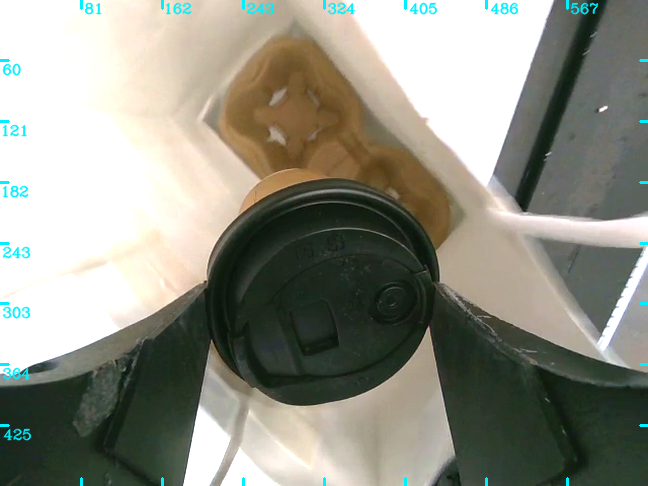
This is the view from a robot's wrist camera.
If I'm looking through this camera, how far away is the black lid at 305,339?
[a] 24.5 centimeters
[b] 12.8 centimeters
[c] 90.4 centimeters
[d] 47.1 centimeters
[b]
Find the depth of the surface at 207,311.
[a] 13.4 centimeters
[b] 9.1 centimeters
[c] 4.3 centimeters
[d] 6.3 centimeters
[a]
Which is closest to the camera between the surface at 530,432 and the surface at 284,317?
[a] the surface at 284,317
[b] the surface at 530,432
[b]
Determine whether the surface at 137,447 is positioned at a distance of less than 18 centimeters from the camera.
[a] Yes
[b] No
[a]
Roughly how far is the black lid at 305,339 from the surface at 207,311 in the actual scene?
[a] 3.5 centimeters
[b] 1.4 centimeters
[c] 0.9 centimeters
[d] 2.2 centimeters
[a]
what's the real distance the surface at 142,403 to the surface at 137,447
0.9 centimeters
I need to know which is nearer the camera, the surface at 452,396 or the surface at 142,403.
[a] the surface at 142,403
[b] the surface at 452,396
[a]
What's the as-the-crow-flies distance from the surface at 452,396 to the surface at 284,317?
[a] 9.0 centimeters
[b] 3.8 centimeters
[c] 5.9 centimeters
[c]
